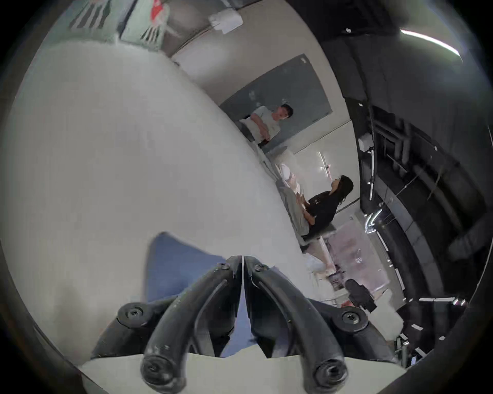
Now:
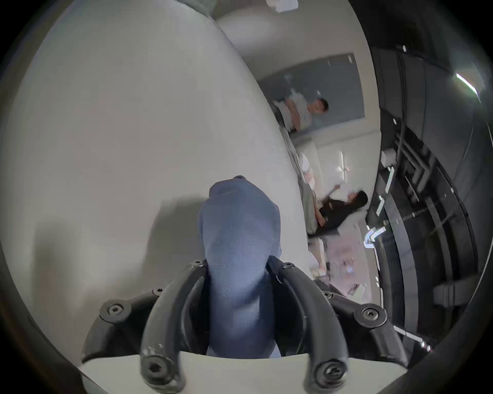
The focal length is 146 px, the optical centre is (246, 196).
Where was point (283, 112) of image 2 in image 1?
[251, 127]
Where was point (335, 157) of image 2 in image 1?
[314, 158]
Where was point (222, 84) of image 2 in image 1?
[163, 105]
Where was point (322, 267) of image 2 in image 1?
[330, 266]
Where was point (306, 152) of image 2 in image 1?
[285, 161]
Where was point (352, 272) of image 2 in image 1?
[363, 262]
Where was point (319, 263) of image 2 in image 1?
[324, 263]
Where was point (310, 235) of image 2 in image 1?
[303, 237]
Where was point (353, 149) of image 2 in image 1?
[329, 145]
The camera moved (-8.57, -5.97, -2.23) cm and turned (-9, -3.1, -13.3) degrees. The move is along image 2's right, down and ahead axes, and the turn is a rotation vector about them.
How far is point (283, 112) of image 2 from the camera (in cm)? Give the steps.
In image 1: (251, 127)
Lens distortion: too large to triangulate
Depth by eye ≈ 150.4 cm
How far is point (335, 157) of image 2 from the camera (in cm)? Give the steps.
In image 1: (314, 158)
Lens distortion: too large to triangulate
Depth by eye ≈ 312.1 cm
